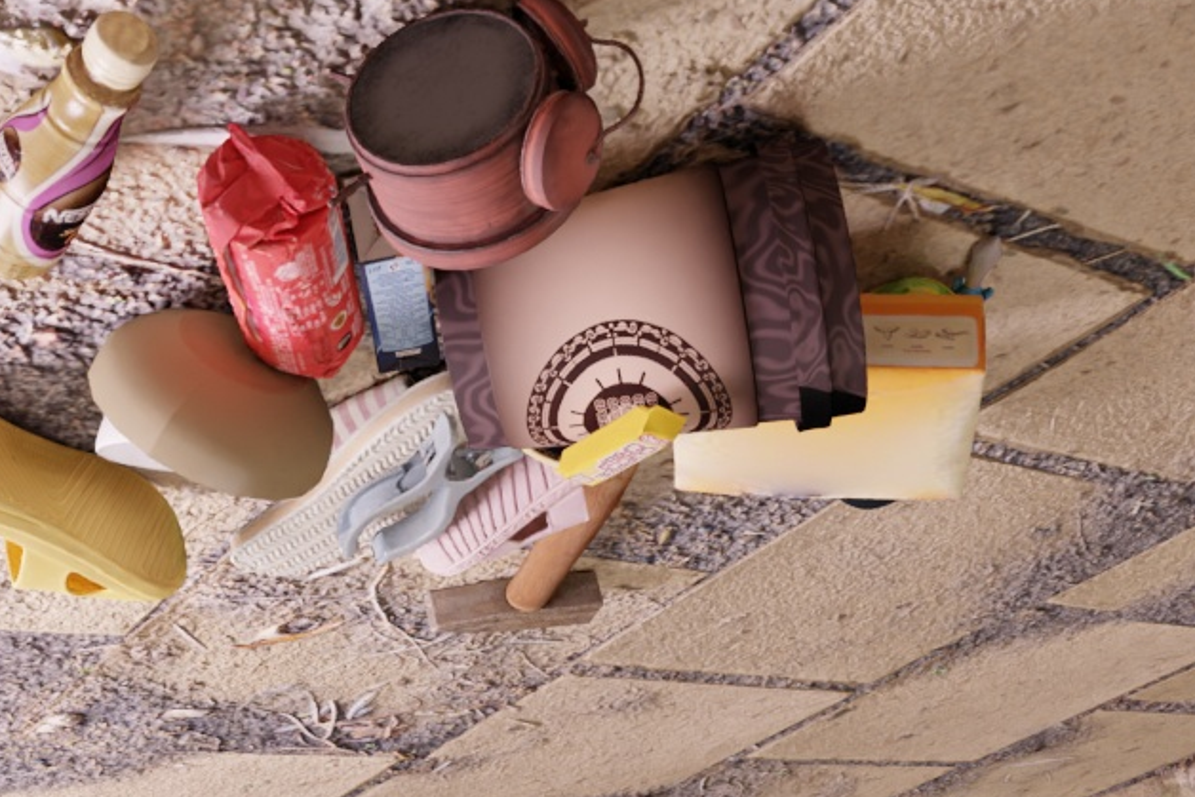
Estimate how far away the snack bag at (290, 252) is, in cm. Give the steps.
Edge pixels: (255, 134), (305, 377)
Real size across the view: about 13.8 cm
Apparent size = sqrt((305 - 255)^2 + (377 - 134)^2) = 248 px
Focal length: about 1750 px
Depth = focal length * real size / apparent size = 1750 * 13.8 / 248 = 97.4 cm
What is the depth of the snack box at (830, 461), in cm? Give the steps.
Edge pixels: (677, 439), (973, 439)
Real size across the view: about 19.5 cm
Apparent size = 973 - 677 = 296 px
Depth = focal length * real size / apparent size = 1750 * 19.5 / 296 = 115.3 cm
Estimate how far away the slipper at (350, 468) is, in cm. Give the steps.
Edge pixels: (433, 375), (273, 577)
Real size across the view: about 18.3 cm
Apparent size = sqrt((433 - 273)^2 + (577 - 375)^2) = 258 px
Depth = focal length * real size / apparent size = 1750 * 18.3 / 258 = 124.1 cm
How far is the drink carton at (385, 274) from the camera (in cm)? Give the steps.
Edge pixels: (358, 174), (401, 372)
Real size across the view: about 11.8 cm
Apparent size = sqrt((401 - 358)^2 + (372 - 174)^2) = 203 px
Depth = focal length * real size / apparent size = 1750 * 11.8 / 203 = 101.7 cm
